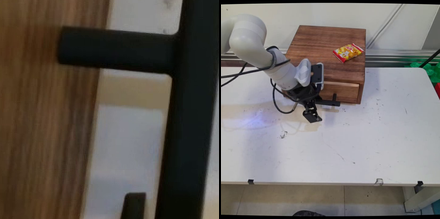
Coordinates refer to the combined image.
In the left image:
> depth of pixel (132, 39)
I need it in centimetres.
Approximately 18.9 cm.
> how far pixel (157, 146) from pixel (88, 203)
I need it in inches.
Approximately 1.6 in.
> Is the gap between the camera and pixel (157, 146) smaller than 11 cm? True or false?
False.
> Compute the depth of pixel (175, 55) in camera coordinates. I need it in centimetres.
Approximately 18.3 cm.
